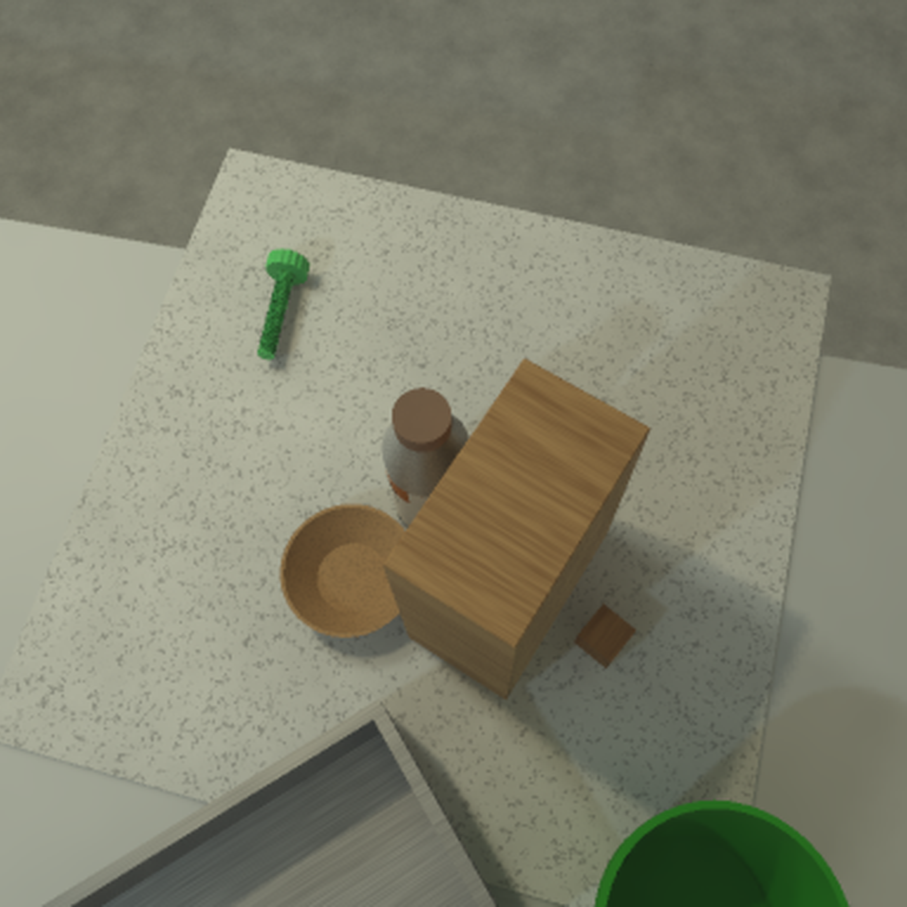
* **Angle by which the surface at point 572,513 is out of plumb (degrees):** 90°
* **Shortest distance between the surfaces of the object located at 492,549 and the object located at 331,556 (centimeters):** 0.9 centimeters
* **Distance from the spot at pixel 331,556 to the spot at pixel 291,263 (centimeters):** 20.0 centimeters
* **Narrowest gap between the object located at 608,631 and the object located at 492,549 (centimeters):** 1.7 centimeters
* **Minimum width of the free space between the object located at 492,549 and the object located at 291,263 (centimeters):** 17.5 centimeters
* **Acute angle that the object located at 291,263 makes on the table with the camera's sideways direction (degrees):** 81°
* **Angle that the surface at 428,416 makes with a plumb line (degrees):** 90°
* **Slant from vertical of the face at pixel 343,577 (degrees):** 90°
